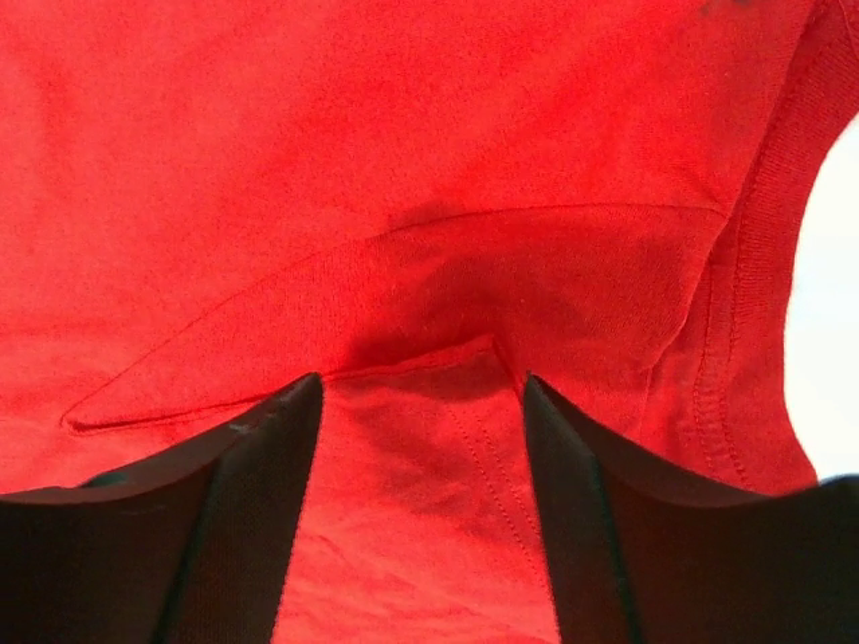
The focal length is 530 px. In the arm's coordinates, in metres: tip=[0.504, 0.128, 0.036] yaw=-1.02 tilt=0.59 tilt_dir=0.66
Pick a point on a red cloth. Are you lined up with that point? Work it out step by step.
Red cloth: pixel (419, 201)
Spot straight below the gripper: (425, 369)
Gap right in the picture ≈ -0.002 m
Gap up in the picture ≈ 0.050 m
Picture right, in the arm's axes = (cos(yaw), sin(yaw)) = (cos(-1.02), sin(-1.02)) = (0.523, -0.852)
Picture up, in the arm's axes = (-sin(yaw), cos(yaw)) = (0.852, 0.523)
Move = gap right * picture right + gap up * picture up = -0.002 * (0.523, -0.852) + 0.050 * (0.852, 0.523) = (0.042, 0.028) m
Goal = tip + move = (0.504, 0.128) + (0.042, 0.028) = (0.546, 0.156) m
Length of the move = sqrt(0.042^2 + 0.028^2) = 0.050 m
Lined up (within 0.02 m)? 0.050 >= 0.02, so no
